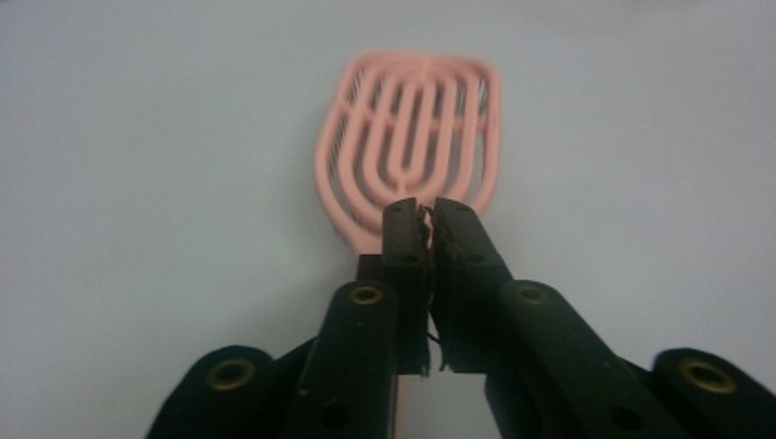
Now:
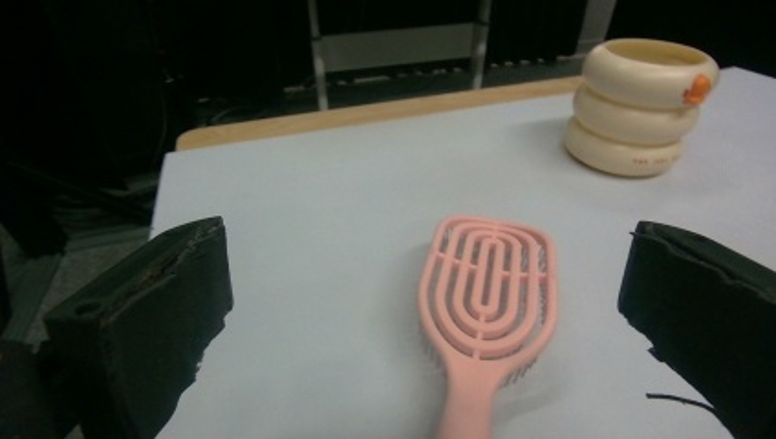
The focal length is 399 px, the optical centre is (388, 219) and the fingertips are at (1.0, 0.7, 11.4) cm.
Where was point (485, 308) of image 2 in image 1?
[406, 171]
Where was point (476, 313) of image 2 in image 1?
[394, 179]
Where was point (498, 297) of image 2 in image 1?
[424, 155]
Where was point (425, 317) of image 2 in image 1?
[324, 192]
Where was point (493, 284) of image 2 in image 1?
[417, 140]
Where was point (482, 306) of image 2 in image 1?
[402, 169]
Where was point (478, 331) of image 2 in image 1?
[394, 201]
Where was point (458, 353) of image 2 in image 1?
[368, 232]
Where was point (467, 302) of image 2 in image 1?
[382, 167]
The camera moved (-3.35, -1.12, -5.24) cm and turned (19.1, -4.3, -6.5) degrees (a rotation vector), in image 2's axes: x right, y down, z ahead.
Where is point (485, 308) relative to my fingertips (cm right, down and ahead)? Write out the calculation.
Same point in image 1: (406, 171)
Lens distortion: small
Corrected for the turn = (406, 171) rotated by (-19.1, 4.3, 6.5) degrees = (435, 310)
Parallax in x = 435 − 485 = -50 px
Pixels from centre = 435 − 388 = 47 px
Depth = (focal length × move right − pixels from centre × move ahead) / parallax = (399 × (-3.35) − 47 × (-5.24)) / (-50) = (-1336.65 − (-246.28)) / (-50) = -1090.37 / (-50) = 21.8 cm
Right of the camera = (x − centre x) × depth / focal length = (485 − 388) × 21.8 / 399 = 5.3 cm
Down from the camera = (y − centre y) × depth / focal length = (308 − 219) × 21.8 / 399 = 4.9 cm
From the fingertips = (right, down, depth) − fingertips = (5.3, 4.9, 21.8) − (1.0, 0.7, 11.4) = (4.3, 4.2, 10.4) cm
Would the fingertips close on that exact spot? no
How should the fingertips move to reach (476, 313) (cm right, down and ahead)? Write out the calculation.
Same point in image 1: (394, 179)
Lens distortion: small
Corrected for the turn = (394, 179) rotated by (-19.1, 4.3, 6.5) degrees = (422, 316)
Parallax in x = 422 − 476 = -54 px
Pixels from centre = 422 − 388 = 34 px
Depth = (focal length × move right − pixels from centre × move ahead) / parallax = (399 × (-3.35) − 34 × (-5.24)) / (-54) = (-1336.65 − (-178.16)) / (-54) = -1158.49 / (-54) = 21.5 cm
Right of the camera = (x − centre x) × depth / focal length = (476 − 388) × 21.5 / 399 = 4.7 cm
Down from the camera = (y − centre y) × depth / focal length = (313 − 219) × 21.5 / 399 = 5.1 cm
From the fingertips = (right, down, depth) − fingertips = (4.7, 5.1, 21.5) − (1.0, 0.7, 11.4) = (3.7, 4.4, 10.1) cm
Would the fingertips close on that exact spot? no
